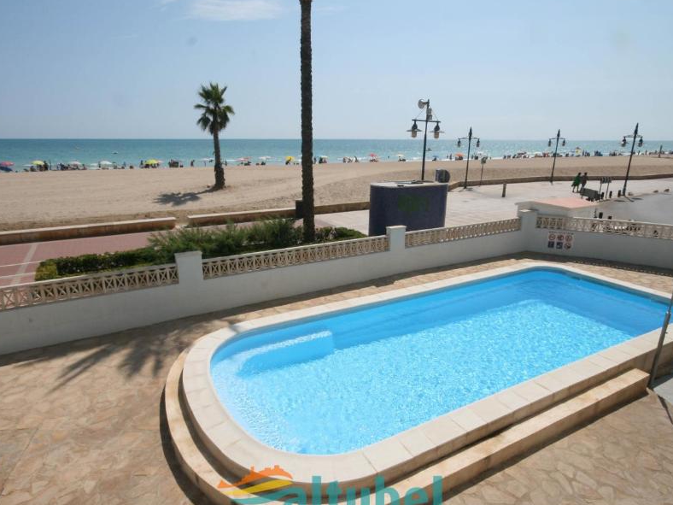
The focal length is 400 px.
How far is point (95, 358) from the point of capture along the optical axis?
1012cm

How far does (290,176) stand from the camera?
4804 centimetres

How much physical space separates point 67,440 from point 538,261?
17972 millimetres

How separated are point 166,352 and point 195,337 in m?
0.97

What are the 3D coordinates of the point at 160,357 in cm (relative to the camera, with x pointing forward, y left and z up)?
(1025, 453, -271)

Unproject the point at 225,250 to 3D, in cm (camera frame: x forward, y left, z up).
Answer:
(1447, 401, 6)

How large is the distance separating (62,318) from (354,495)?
9.35 metres

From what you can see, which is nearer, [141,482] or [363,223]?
[141,482]

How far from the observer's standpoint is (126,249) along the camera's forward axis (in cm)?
1927

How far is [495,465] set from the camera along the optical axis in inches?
280

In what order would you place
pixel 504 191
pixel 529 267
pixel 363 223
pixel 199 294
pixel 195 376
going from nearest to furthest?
pixel 195 376
pixel 199 294
pixel 529 267
pixel 363 223
pixel 504 191

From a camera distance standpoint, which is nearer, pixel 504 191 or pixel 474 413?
pixel 474 413

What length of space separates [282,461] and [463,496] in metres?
2.95

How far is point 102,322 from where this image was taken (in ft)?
37.3

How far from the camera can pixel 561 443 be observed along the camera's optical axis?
764 centimetres

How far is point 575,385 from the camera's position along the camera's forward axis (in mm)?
8678

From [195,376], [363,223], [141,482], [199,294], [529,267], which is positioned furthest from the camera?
[363,223]

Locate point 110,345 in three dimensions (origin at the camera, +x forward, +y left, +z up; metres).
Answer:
(10.81, 6.15, -2.53)

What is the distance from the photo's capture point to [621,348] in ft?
33.4

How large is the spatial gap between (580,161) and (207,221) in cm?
7520

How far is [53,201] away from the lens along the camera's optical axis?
1277 inches

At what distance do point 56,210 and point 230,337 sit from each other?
84.0 feet

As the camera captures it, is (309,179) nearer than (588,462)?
No
